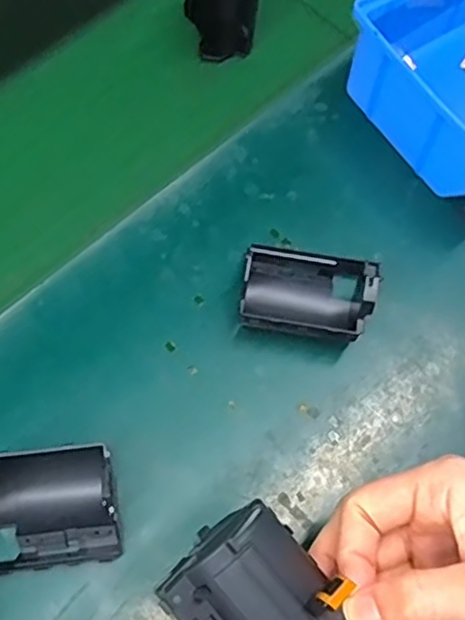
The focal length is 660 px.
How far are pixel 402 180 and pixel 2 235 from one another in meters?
0.250

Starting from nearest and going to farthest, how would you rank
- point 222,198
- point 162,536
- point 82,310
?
point 162,536 → point 82,310 → point 222,198

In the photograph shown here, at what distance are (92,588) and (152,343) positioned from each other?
128 millimetres

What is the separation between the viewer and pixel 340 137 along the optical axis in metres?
0.421

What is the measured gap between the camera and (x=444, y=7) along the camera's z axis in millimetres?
449

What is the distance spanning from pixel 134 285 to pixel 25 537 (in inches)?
5.66

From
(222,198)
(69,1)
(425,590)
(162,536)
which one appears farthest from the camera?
(69,1)

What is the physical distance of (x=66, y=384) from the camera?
1.151 feet

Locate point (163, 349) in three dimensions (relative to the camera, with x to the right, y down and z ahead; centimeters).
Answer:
(-3.7, 2.2, 35.8)

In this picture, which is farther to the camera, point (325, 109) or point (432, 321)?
point (325, 109)

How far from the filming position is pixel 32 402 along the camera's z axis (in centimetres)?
34.7

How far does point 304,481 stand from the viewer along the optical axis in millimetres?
333

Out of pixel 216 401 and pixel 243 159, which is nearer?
pixel 216 401

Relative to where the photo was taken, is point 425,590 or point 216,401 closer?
point 425,590

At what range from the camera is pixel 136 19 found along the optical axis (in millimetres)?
476

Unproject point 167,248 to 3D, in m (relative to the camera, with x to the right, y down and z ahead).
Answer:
(-0.037, -0.035, 0.383)

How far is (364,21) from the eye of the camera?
0.379 metres

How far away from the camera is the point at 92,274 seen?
370mm

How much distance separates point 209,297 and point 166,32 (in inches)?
8.18

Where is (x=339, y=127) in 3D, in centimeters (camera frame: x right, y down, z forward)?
(6.7, -11.3, 42.4)

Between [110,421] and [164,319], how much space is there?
0.209ft

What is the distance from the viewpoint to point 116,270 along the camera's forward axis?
0.373 m

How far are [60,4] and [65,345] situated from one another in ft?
2.982
